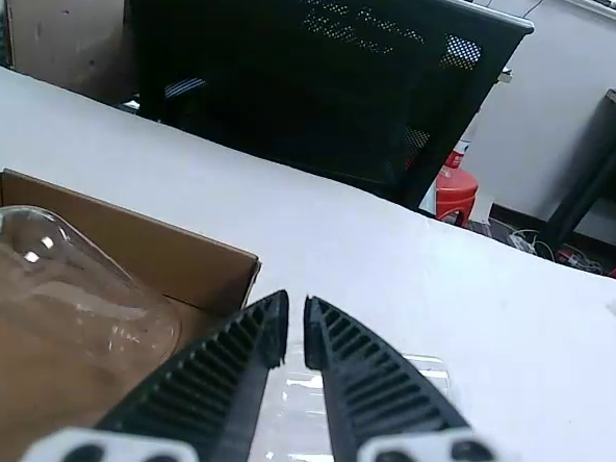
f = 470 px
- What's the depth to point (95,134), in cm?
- Approx. 42.3 centimeters.
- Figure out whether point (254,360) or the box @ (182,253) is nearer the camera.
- Point (254,360).
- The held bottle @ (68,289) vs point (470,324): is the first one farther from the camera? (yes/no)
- No.
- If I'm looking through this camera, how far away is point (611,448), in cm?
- Approx. 28.7 centimeters.
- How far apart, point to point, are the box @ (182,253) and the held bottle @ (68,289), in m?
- Approx. 0.065 meters.
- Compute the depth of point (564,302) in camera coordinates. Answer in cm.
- Approx. 40.6 centimeters.
